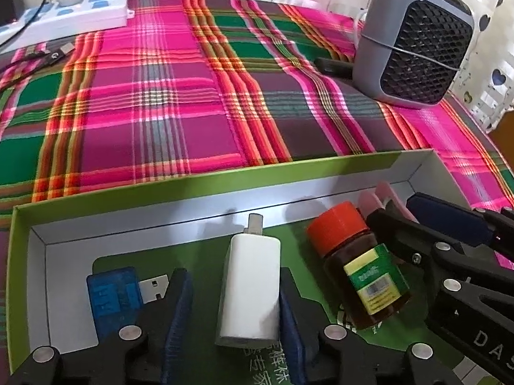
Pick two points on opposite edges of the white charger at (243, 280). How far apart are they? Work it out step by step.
Real size ~ 2.0 cm
Endpoints: (222, 279), (279, 282)
Size in pixels = sqrt((279 - 222)**2 + (282 - 279)**2) = 57 px
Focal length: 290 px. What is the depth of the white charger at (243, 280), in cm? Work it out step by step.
Distance = focal length * real size / size in pixels = 290 * 2.0 / 57 = 10.2 cm
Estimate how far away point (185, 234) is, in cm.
14.0
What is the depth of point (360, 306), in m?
0.113
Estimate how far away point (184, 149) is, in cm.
17.3
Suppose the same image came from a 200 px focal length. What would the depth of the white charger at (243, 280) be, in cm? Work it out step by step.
Distance = focal length * real size / size in pixels = 200 * 2.0 / 57 = 7.0 cm
